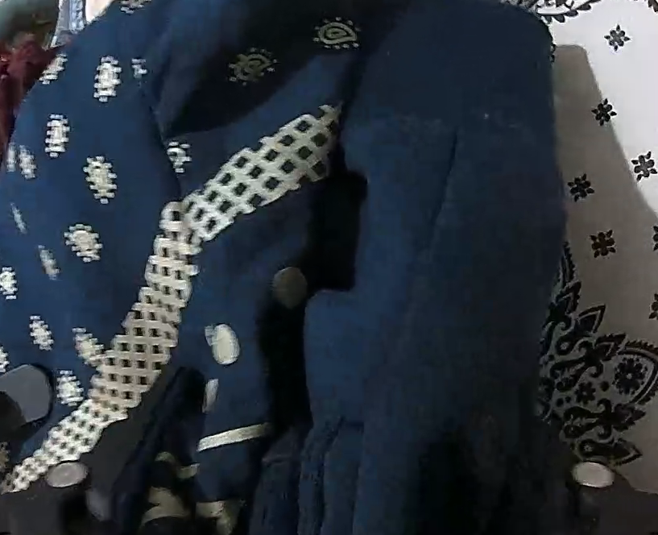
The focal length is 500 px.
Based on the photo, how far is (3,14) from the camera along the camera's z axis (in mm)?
1299

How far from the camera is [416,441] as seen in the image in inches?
2.92

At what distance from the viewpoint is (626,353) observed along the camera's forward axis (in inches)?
4.13

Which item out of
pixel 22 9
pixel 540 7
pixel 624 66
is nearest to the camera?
pixel 624 66

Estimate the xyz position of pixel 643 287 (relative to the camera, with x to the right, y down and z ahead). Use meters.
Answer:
(0.077, 0.005, 0.104)

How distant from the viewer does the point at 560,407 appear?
0.382 ft

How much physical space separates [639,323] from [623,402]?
0.064ft

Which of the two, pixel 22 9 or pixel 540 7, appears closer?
pixel 540 7

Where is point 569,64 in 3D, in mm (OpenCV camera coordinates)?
(71, -59, 125)

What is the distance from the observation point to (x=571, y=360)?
11.7 centimetres

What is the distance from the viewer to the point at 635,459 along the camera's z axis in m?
0.097

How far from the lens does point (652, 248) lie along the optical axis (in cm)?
10.4

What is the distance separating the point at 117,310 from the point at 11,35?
72.12 inches

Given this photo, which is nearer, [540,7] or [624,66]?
[624,66]

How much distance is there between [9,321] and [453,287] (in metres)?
0.141

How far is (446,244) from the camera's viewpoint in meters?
0.084

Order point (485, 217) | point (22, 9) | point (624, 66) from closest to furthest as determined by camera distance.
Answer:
point (485, 217) < point (624, 66) < point (22, 9)

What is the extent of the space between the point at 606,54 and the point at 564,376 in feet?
0.295

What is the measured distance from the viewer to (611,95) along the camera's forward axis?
115 millimetres

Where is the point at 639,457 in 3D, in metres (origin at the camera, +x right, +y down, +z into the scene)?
(0.074, 0.046, 0.096)

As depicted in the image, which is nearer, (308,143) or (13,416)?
(308,143)

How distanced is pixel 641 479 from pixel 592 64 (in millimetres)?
112

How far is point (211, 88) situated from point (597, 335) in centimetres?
11.1
